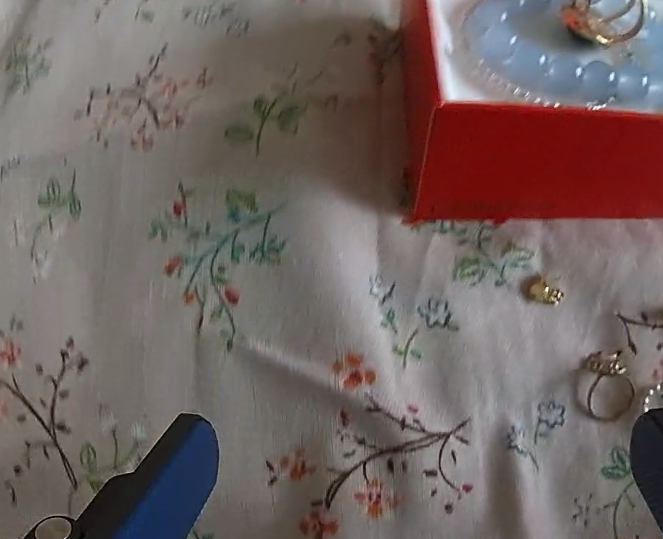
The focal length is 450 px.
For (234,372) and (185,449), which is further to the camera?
(234,372)

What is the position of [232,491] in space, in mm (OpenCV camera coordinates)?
(-29, 61, 137)

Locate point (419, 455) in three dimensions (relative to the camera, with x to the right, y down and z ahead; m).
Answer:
(0.023, 0.051, 0.137)

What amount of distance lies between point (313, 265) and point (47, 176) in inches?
4.53

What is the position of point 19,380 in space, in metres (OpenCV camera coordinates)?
(-0.108, 0.037, 0.156)

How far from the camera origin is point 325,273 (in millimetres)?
157

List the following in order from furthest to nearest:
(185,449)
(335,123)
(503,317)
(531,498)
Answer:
1. (335,123)
2. (503,317)
3. (531,498)
4. (185,449)

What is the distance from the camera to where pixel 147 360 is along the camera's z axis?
6.02 inches

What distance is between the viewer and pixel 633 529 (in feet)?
0.419

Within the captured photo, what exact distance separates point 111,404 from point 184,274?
0.152ft

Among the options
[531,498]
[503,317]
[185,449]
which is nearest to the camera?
[185,449]

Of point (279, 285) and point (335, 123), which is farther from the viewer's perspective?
point (335, 123)

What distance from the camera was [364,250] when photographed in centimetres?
16.2

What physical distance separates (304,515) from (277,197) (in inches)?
3.73

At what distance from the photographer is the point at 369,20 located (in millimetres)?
196

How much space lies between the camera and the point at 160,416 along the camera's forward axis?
0.146 meters

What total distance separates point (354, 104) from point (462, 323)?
0.278ft

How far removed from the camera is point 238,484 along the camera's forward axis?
137 millimetres

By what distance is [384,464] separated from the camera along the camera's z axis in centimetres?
13.7

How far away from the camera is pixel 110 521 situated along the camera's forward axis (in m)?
0.076

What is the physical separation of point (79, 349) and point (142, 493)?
89 millimetres

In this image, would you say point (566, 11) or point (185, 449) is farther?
point (566, 11)

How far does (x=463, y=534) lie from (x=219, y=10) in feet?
0.702
